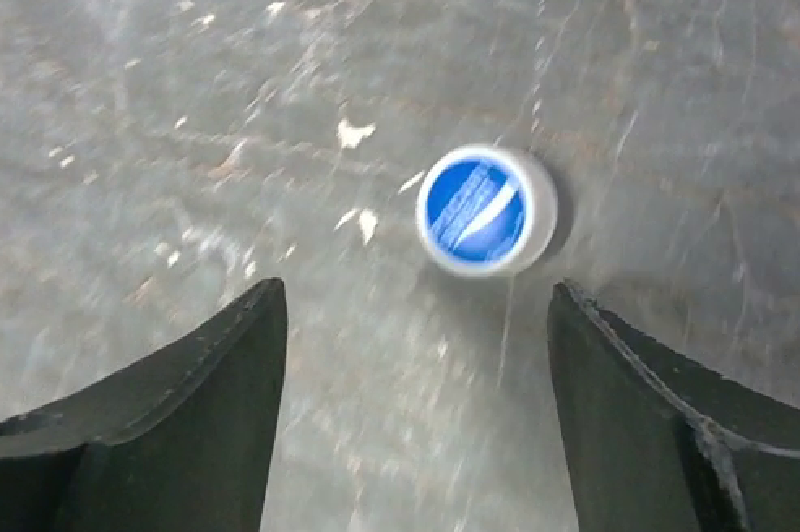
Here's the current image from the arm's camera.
The along-axis distance from the fingertips to the blue-topped bottle cap at (486, 210) works out to 2 cm.
From the hand's current position, the blue-topped bottle cap at (486, 210) is to the right.
